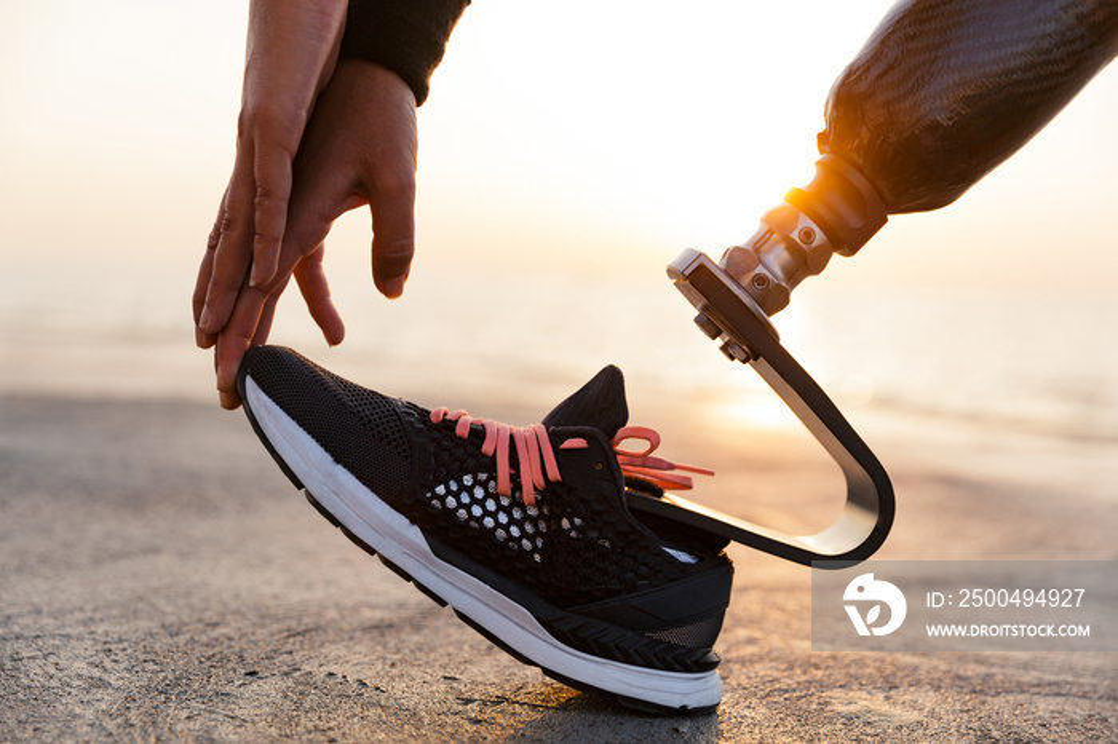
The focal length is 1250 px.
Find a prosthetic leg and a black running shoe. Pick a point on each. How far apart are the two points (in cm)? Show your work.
Prosthetic leg: pixel (761, 348), depth ≈ 59.6 cm
Black running shoe: pixel (513, 524), depth ≈ 59.5 cm
Offset in the image plane ≈ 14.4 cm
Depth offset = 59.6 - 59.5 = 0.1 cm
Total distance = sqrt(offset in the image plane^2 + depth offset^2) = sqrt(14.4^2 + 0.1^2) = 14.4 cm
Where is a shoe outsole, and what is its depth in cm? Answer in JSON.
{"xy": [449, 586], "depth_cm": 58.9}
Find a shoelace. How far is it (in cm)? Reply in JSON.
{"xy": [547, 459], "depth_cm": 59.6}
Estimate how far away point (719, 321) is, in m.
0.599
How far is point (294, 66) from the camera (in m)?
0.583
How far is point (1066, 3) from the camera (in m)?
0.555
